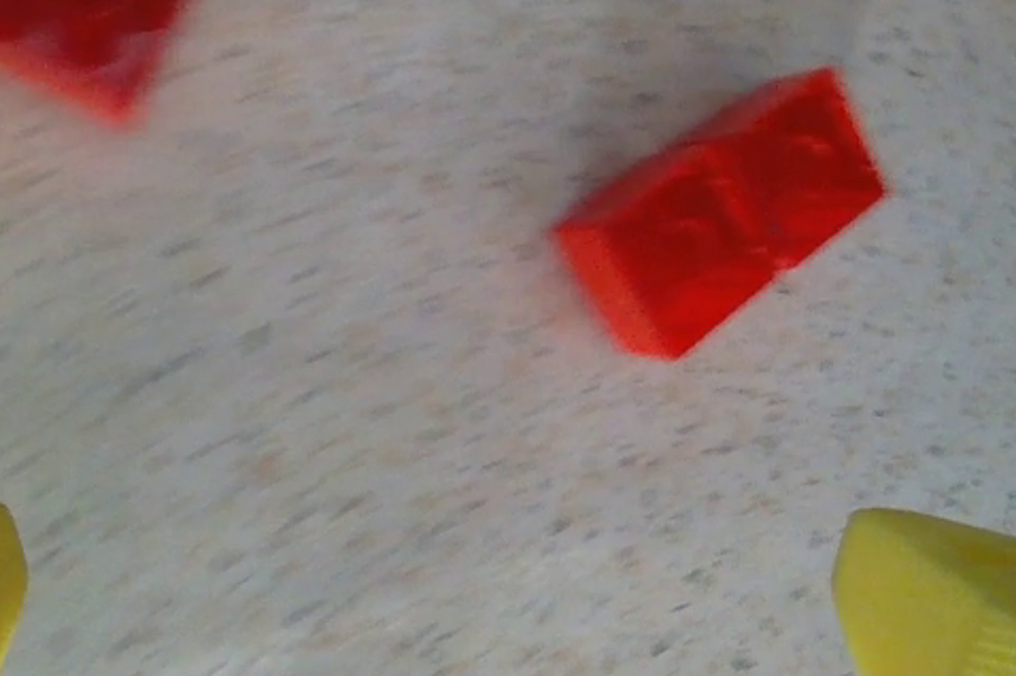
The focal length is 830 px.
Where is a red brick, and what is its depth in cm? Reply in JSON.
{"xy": [723, 209], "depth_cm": 16.4}
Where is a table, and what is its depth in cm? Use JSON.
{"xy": [351, 438], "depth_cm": 16.2}
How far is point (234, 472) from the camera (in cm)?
15.4
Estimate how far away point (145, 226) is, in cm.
14.9
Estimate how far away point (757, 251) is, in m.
0.17
